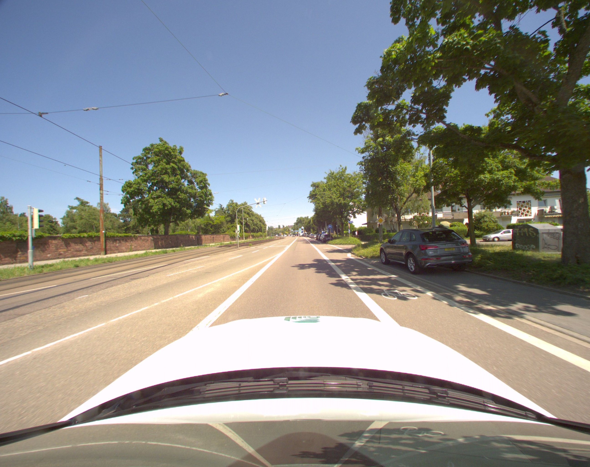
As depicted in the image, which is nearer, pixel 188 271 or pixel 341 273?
pixel 341 273

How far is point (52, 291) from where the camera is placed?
732 cm

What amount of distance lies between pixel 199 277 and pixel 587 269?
37.2 ft

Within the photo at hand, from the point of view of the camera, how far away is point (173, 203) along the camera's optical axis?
30.3 metres

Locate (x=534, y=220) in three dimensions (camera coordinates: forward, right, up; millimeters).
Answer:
(34774, 37004, 1815)

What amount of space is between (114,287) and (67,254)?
18.3 meters

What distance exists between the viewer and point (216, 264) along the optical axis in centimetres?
1280

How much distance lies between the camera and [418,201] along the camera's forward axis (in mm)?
29314

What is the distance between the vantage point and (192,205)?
36.1 metres

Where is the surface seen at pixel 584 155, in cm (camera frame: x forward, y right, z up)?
(534, 691, 183)

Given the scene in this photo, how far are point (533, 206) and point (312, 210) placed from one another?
40.4 m

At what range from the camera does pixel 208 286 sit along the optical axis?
6823 mm

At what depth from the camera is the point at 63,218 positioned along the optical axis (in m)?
69.4

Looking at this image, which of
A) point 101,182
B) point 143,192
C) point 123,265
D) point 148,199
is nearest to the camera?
point 123,265

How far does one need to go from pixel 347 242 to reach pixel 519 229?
1933 centimetres

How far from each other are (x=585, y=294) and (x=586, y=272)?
940 millimetres

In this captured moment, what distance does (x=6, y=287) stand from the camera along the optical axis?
8468mm

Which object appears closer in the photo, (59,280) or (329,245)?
(59,280)

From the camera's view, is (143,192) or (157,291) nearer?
(157,291)

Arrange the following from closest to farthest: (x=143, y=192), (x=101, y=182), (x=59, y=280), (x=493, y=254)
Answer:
(x=493, y=254), (x=59, y=280), (x=101, y=182), (x=143, y=192)

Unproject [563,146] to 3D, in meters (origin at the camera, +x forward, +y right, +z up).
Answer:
(5.21, 6.25, 2.00)

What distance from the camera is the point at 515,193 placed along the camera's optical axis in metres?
17.1

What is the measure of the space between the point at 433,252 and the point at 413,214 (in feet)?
111
